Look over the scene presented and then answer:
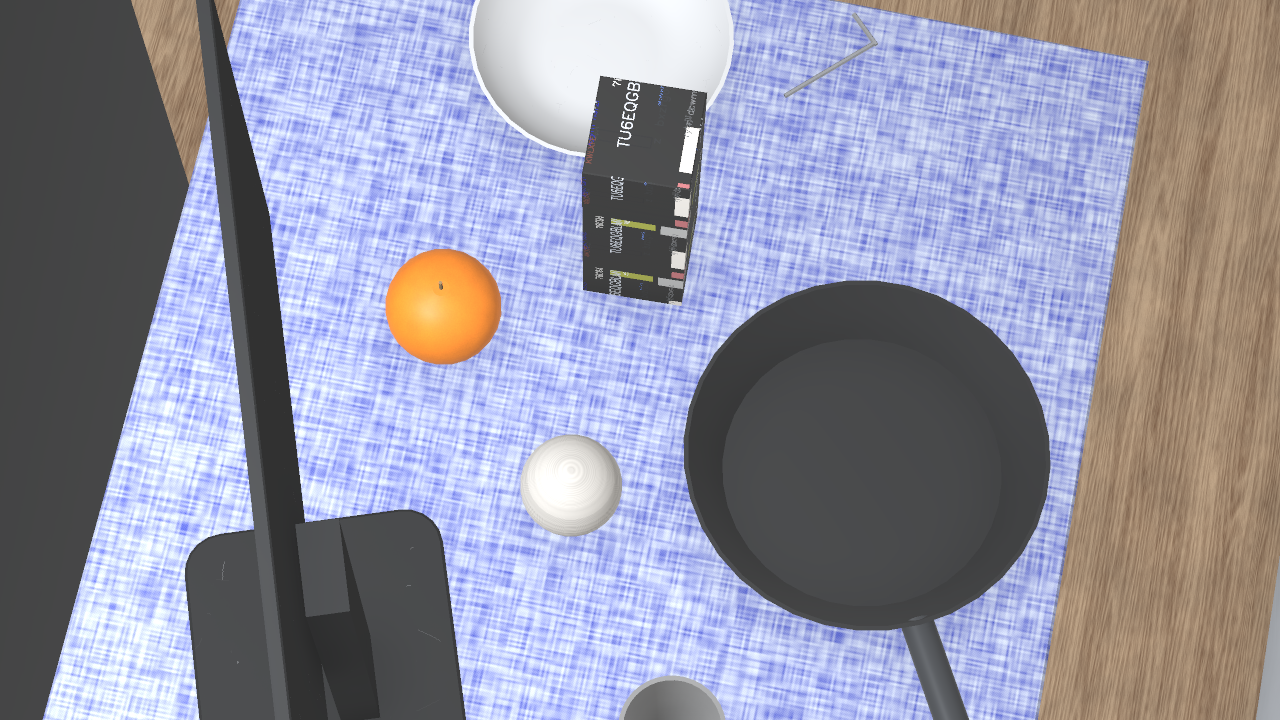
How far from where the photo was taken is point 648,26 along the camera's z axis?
222.4 cm

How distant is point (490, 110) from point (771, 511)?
0.346 metres

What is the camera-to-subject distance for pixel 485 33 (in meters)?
2.198

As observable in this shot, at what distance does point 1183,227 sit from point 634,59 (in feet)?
2.841

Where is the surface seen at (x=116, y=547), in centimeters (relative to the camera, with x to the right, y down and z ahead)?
(-34.5, 12.3, 209.9)

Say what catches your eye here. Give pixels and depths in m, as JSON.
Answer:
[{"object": "hex key", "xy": [841, 61], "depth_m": 2.218}, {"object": "bowl", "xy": [585, 42], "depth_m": 2.219}]

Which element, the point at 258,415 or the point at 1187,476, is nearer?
the point at 258,415

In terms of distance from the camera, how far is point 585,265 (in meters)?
2.117

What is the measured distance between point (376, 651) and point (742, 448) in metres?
0.278

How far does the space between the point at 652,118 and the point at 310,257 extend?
31.0 centimetres

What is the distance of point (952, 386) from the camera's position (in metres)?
2.140

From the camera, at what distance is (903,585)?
2094 millimetres

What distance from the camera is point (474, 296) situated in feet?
6.858

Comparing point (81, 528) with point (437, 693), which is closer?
point (437, 693)

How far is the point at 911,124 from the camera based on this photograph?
220.6 cm

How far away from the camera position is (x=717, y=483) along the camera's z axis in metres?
2.107

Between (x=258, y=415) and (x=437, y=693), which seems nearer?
(x=258, y=415)

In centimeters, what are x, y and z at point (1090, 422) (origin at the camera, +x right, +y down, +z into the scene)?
(40.3, 5.6, 285.3)
